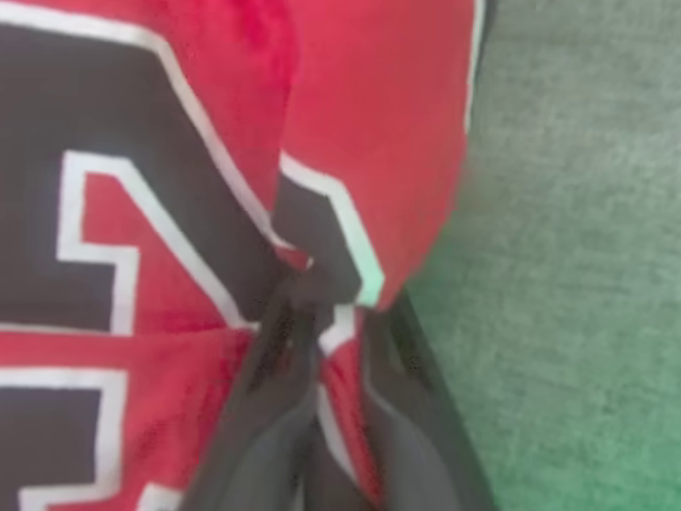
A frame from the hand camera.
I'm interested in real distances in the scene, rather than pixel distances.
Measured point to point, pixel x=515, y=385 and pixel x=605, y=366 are 0.012 m apart.
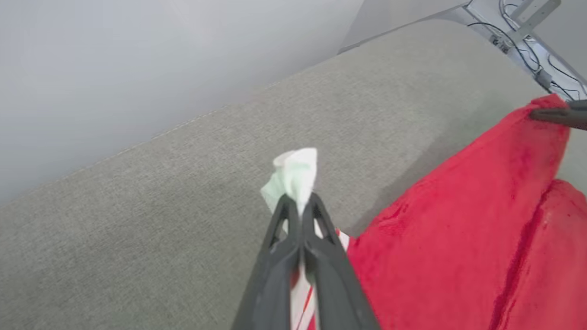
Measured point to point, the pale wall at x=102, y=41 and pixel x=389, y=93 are 0.310 m apart.
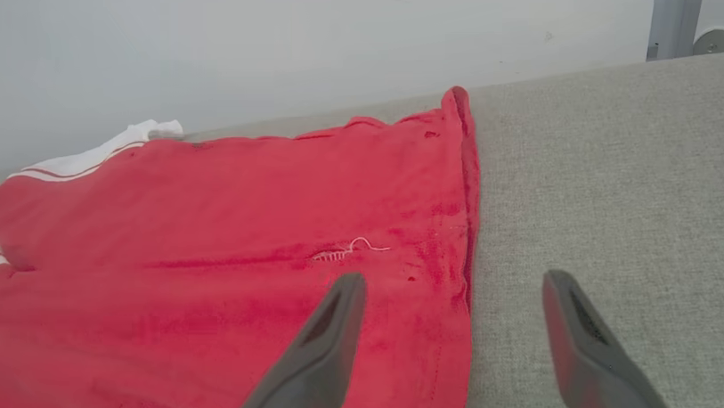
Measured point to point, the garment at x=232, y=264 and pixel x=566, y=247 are 0.176 m apart.
